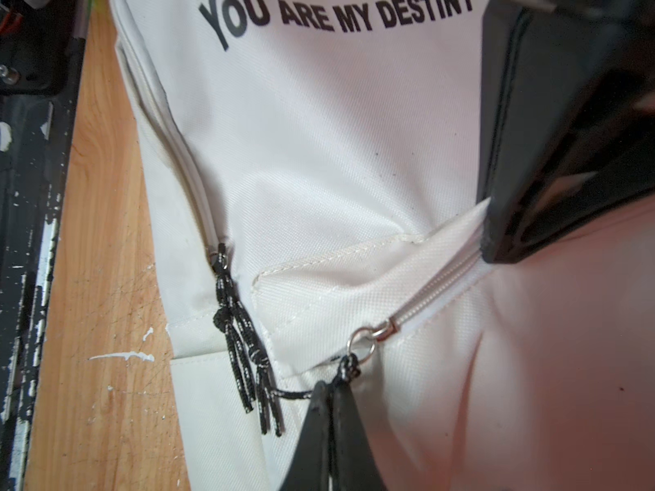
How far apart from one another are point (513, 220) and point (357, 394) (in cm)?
8.4

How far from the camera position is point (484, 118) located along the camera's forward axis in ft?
0.265

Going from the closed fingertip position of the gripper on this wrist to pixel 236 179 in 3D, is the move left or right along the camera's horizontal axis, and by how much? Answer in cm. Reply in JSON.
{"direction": "left", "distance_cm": 4.6}

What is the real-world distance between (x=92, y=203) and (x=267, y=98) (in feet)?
0.643

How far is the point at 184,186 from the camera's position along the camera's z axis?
0.143 m

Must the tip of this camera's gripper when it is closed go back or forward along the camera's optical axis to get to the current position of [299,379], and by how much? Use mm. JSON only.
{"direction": "forward", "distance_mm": 21}

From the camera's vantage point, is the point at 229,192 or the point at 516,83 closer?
the point at 516,83

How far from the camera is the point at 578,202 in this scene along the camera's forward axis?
0.277 feet

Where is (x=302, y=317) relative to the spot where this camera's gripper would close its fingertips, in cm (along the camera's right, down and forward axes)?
(-1.1, -2.0, 2.0)

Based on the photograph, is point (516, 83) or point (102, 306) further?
point (102, 306)

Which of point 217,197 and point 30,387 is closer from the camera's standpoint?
point 217,197

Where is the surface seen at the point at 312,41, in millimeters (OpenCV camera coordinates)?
(-7, -86, 121)

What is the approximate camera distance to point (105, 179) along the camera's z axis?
0.226 meters

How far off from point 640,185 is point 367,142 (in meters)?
0.082

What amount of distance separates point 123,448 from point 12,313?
0.137 meters

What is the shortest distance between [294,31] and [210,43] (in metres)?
0.041

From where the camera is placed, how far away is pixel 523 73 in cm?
6.1

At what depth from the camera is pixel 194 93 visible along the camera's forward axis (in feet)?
0.445

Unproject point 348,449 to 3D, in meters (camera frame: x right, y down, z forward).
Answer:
(0.005, 0.045, 0.066)

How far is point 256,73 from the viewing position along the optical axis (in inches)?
4.77

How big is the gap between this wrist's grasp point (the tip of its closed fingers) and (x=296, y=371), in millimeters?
25

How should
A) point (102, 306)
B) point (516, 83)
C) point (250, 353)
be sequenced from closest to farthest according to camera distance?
point (516, 83) < point (250, 353) < point (102, 306)

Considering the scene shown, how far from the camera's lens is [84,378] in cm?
21.3

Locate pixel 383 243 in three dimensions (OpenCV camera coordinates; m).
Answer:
(0.023, -0.001, 0.111)

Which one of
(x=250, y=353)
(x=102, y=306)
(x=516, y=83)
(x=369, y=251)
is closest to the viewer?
(x=516, y=83)

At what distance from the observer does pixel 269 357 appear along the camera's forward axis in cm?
12.4

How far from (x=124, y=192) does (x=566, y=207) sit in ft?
0.913
